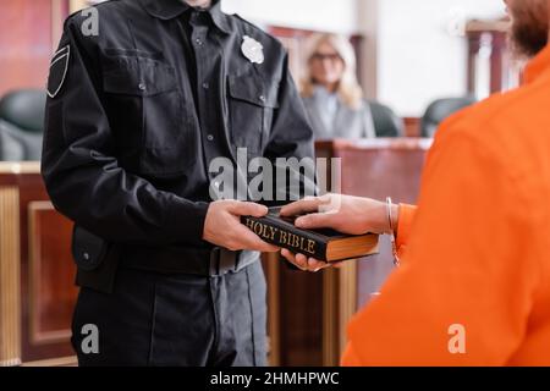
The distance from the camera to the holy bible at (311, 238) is 82.5 in.
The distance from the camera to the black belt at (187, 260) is 90.0 in.
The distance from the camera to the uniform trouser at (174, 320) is 90.0 in.
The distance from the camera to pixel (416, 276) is 62.0 in.
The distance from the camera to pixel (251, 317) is 94.8 in.
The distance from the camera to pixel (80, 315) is 91.4 in.
